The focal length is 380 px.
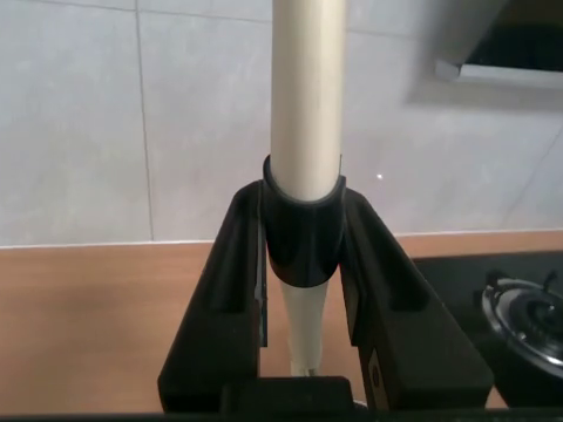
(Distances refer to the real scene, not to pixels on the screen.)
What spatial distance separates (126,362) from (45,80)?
0.404 m

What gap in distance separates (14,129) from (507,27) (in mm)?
709

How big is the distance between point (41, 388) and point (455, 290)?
2.279 ft

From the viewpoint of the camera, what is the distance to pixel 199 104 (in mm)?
584

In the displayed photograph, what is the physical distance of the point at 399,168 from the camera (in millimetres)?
764

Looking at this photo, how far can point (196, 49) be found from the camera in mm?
533

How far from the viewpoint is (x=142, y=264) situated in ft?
2.148

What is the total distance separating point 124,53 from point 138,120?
0.099 metres

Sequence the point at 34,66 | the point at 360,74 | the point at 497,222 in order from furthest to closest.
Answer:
the point at 497,222 > the point at 360,74 > the point at 34,66

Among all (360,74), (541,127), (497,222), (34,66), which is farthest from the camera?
(497,222)

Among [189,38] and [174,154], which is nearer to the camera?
[189,38]

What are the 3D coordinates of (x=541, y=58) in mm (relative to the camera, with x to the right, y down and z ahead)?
(388, -228, 568)

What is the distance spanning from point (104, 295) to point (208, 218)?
0.758 ft

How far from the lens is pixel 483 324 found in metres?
0.681

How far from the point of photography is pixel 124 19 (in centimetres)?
48.8

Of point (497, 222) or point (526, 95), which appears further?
point (497, 222)

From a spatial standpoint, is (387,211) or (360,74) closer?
(360,74)

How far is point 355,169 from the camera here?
0.736 meters

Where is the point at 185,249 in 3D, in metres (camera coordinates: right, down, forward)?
(-0.177, 0.071, 0.704)

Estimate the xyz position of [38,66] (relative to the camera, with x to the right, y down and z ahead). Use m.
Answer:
(-0.326, -0.195, 0.498)

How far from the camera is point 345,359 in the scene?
527mm

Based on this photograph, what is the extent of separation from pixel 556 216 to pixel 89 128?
3.694 feet

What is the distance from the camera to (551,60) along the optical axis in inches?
22.67
